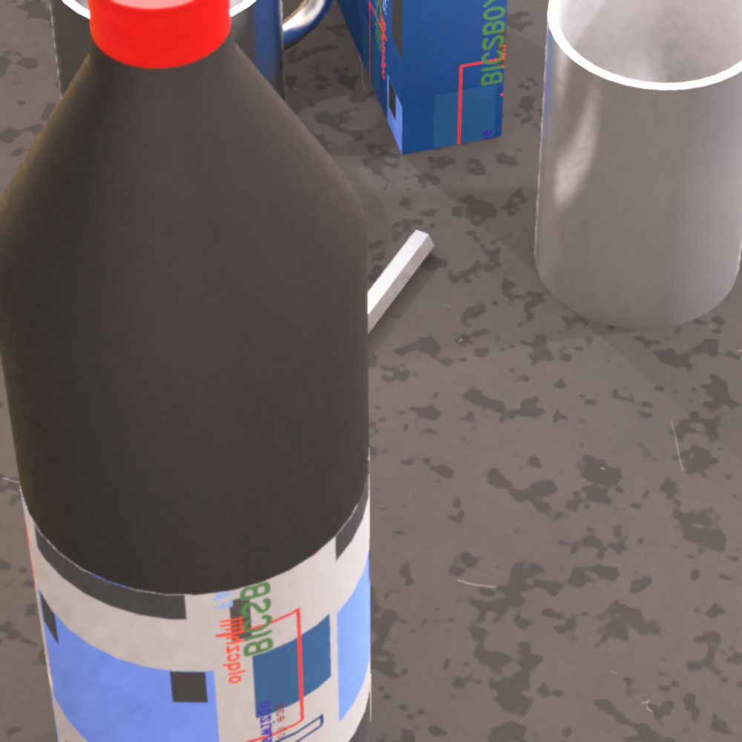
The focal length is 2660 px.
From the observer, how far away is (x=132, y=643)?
0.658 meters

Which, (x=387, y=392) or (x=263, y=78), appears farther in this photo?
(x=387, y=392)

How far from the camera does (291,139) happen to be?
59.0cm

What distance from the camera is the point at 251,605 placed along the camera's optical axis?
2.124 feet

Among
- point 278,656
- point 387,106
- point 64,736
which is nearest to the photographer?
point 278,656

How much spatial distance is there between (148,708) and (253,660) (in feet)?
0.107

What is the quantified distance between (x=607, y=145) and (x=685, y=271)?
63mm

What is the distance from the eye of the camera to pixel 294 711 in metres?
0.687

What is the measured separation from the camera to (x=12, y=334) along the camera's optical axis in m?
0.603

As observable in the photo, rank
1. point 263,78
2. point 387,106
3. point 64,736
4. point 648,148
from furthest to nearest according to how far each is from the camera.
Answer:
point 387,106
point 648,148
point 64,736
point 263,78

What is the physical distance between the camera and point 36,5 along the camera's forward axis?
1.040 meters

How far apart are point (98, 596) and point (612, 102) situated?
28.2cm

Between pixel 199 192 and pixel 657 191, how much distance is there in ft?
1.072

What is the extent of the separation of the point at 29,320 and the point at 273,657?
0.401 ft

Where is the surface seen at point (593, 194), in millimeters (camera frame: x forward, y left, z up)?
(880, -73, 58)

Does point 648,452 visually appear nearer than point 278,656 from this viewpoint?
No

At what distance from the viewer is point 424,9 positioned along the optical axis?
0.932 m

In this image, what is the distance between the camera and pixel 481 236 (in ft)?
3.116

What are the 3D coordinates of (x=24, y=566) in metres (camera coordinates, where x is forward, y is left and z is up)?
(0.846, 0.110, -0.062)

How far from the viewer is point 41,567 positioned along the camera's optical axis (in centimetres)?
66.8

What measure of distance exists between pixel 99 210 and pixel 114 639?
132 millimetres

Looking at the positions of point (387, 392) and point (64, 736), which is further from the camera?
point (387, 392)

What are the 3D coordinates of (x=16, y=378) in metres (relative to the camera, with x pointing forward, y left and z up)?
(0.615, 0.082, -0.002)
